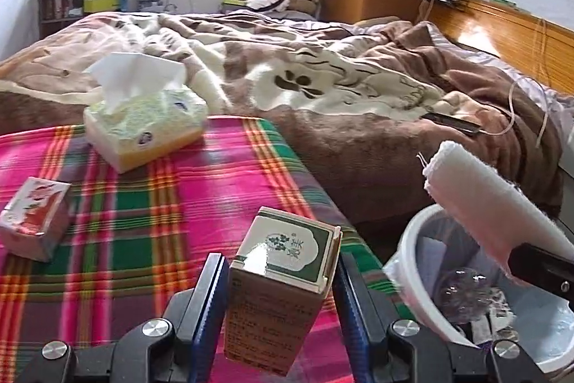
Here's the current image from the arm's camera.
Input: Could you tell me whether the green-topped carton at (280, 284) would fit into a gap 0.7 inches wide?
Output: no
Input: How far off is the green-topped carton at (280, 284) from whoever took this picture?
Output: Approximately 9.6 centimeters.
